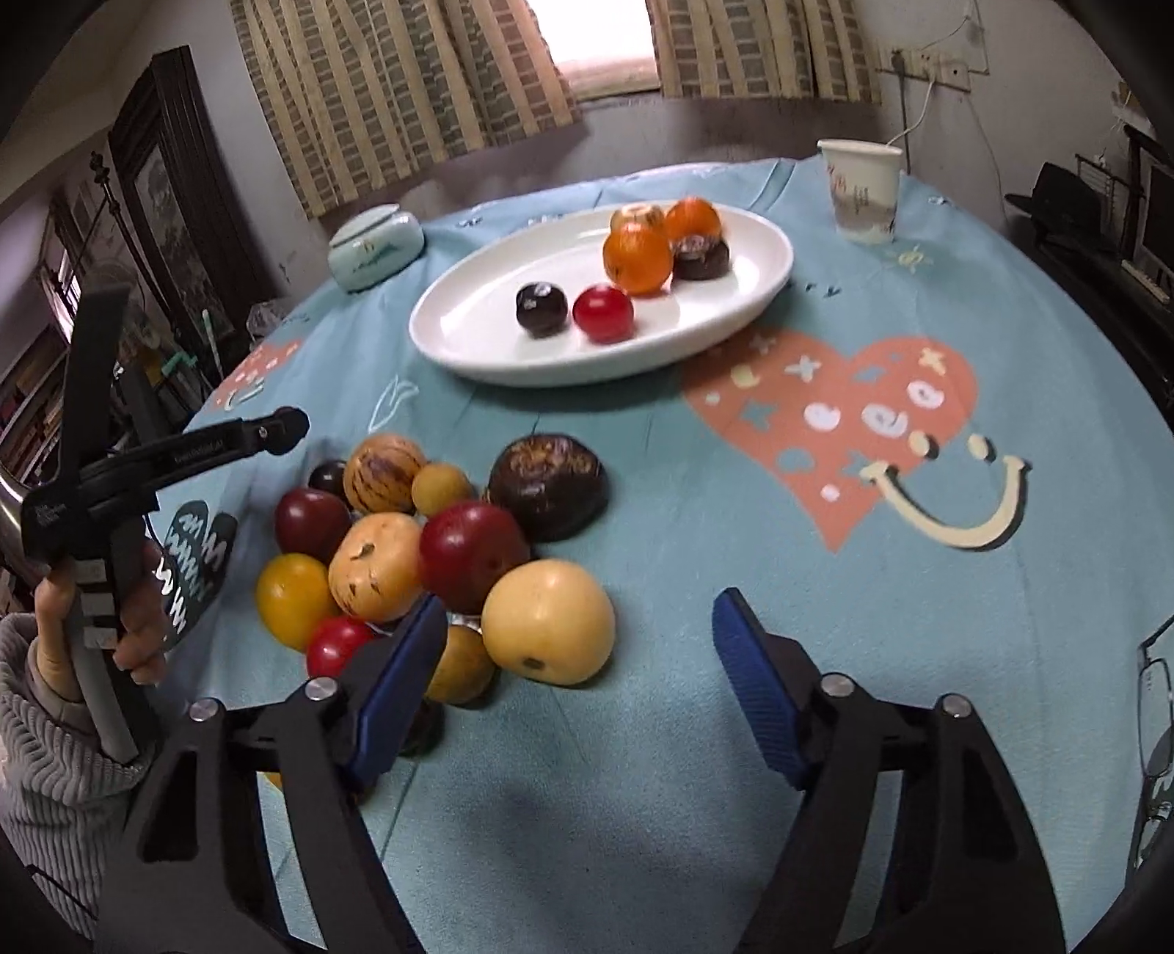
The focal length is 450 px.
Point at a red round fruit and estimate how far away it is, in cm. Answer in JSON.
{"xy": [605, 312], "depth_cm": 22.6}
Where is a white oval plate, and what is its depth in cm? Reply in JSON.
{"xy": [462, 326], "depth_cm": 29.8}
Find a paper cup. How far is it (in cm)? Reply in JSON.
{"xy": [862, 170], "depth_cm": 23.0}
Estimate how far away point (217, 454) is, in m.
0.143
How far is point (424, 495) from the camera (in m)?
0.181
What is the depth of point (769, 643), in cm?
8.3
